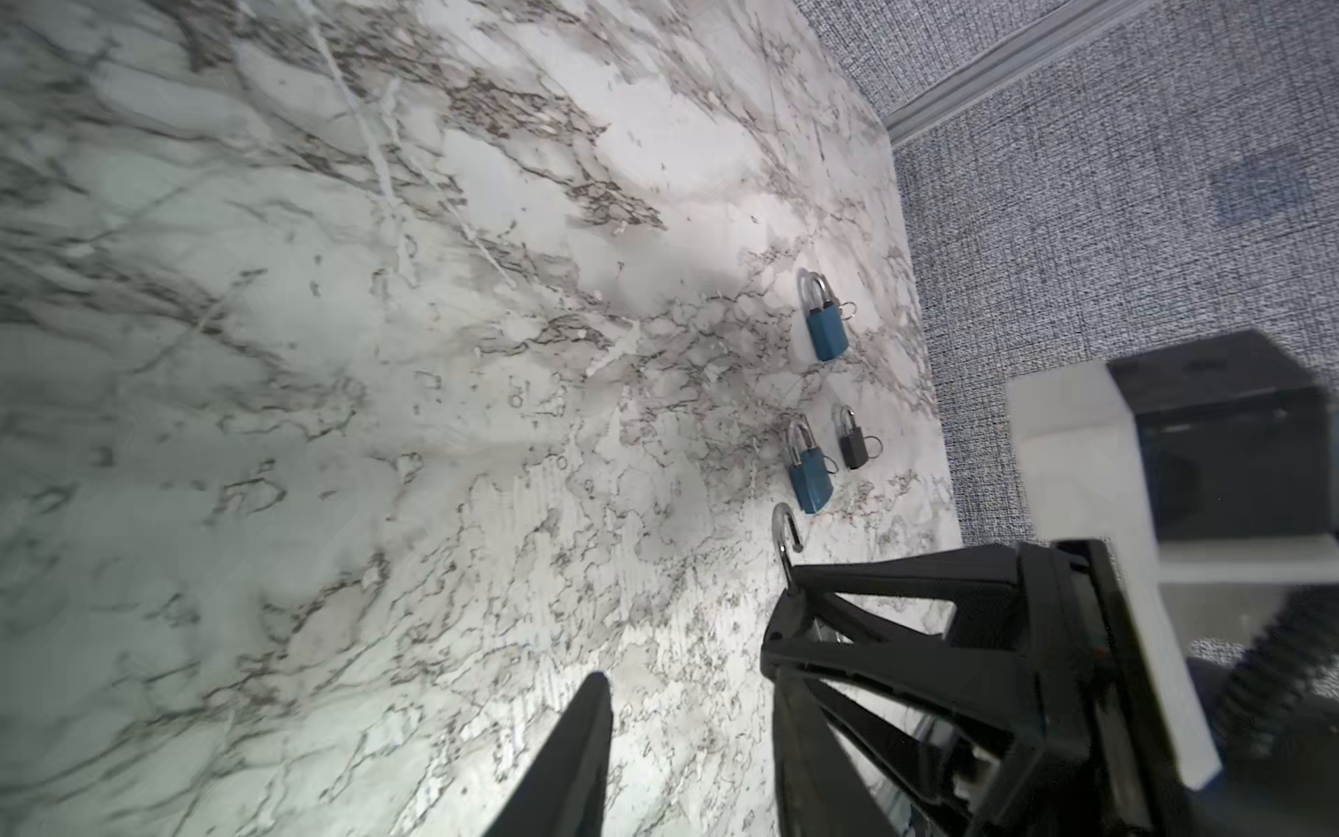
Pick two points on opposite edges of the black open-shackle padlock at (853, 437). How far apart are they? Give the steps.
Real size ≈ 5.2 cm
Edges: (837, 411), (868, 460)
Size in the image = √((868 - 837)² + (460 - 411)²) = 58 px
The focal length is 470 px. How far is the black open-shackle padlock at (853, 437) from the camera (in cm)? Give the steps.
Depth = focal length · real size / size in the image = 470 · 5.2 / 58 = 42.1 cm
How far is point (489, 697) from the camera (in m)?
0.163
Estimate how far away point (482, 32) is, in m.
0.205
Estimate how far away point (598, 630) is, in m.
0.200
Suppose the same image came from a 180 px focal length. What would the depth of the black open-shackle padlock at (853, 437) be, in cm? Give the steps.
Depth = focal length · real size / size in the image = 180 · 5.2 / 58 = 16.1 cm
